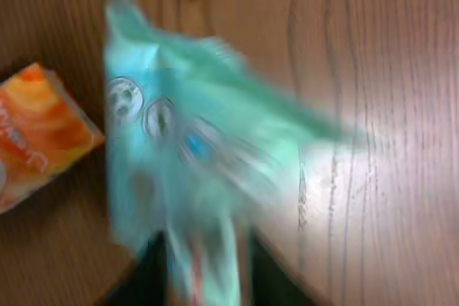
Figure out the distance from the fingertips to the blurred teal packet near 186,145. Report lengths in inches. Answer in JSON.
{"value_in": 3}

